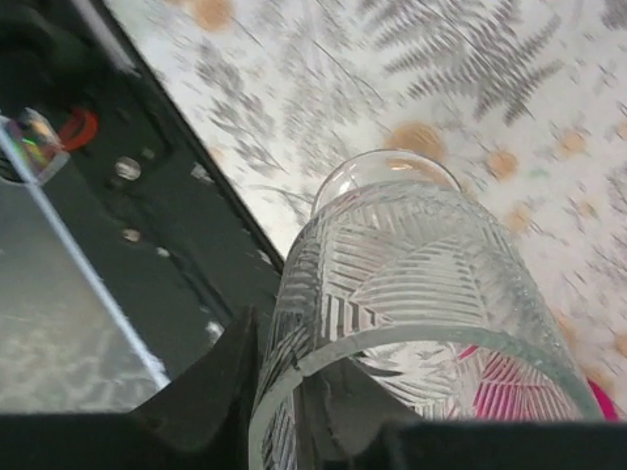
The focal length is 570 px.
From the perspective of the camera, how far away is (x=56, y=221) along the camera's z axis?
0.435 meters

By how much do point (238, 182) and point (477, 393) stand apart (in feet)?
0.941

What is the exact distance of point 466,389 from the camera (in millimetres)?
151

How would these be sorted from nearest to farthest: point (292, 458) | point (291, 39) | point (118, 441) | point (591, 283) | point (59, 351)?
point (118, 441), point (292, 458), point (591, 283), point (291, 39), point (59, 351)

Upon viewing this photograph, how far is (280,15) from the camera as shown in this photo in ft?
1.294

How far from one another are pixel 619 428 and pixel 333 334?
0.231 ft

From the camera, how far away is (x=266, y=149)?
1.315 feet

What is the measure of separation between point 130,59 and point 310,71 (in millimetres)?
139

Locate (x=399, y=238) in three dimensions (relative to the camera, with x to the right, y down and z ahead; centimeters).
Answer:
(2.0, 0.1, 13.1)

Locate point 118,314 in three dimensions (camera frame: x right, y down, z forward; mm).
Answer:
(-151, 62, 428)

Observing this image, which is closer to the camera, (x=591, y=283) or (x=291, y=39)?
(x=591, y=283)

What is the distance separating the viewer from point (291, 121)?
396 mm

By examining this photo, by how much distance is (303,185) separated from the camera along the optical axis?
0.397m

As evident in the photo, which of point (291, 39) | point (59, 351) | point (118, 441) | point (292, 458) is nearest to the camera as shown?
point (118, 441)

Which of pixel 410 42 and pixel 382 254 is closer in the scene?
pixel 382 254

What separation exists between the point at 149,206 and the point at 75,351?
0.438 ft

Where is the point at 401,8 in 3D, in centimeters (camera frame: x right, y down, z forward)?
(5.7, -14.8, 37.8)

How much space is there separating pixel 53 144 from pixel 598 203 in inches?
15.36

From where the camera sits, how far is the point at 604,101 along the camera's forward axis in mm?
357

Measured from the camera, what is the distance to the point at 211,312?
414 millimetres

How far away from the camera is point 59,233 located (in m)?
0.435

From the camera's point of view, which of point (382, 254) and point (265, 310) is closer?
point (382, 254)

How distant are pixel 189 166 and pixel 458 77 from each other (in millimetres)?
196
